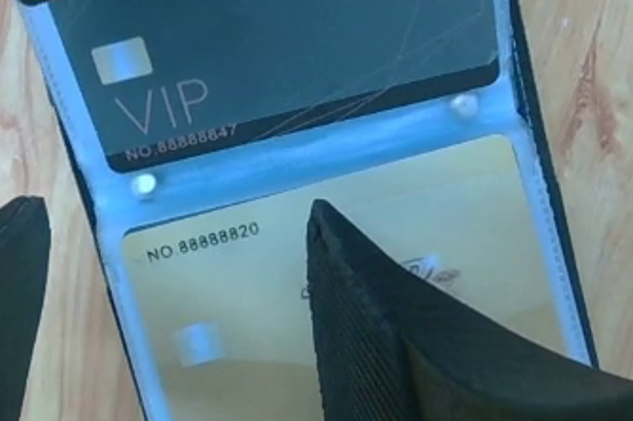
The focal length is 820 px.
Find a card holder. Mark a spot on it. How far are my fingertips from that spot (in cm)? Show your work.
Where the fingertips would meet: pixel (168, 218), depth ≈ 14.9 cm
Card holder: pixel (283, 54), depth ≈ 17.2 cm
Forward = object depth - fingertip depth = 17.2 - 14.9 = 2.3 cm
Right of the fingertips ≈ 2.3 cm
Down from the fingertips ≈ -3.2 cm
Straight-line distance = sqrt(forward^2 + right^2 + down^2) = sqrt(2.3^2 + 2.3^2 + (-3.2)^2) = 4.6 cm
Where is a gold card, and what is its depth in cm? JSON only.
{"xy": [440, 205], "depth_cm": 16.9}
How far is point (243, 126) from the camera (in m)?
0.175
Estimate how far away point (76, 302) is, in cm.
19.3
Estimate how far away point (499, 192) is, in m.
0.168
